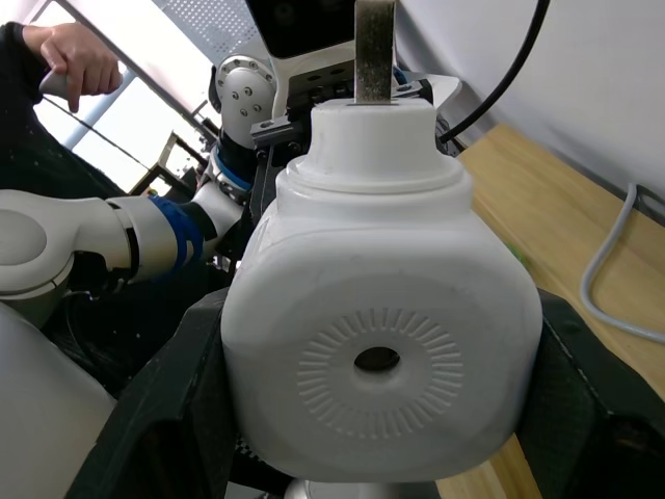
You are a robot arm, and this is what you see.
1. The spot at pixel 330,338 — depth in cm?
Approximately 7.0cm.
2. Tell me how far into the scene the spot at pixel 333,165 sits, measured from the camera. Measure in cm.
Close to 7.1cm.
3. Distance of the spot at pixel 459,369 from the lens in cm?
Approximately 7.2cm.
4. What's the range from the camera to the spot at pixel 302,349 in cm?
7.0cm, roughly.
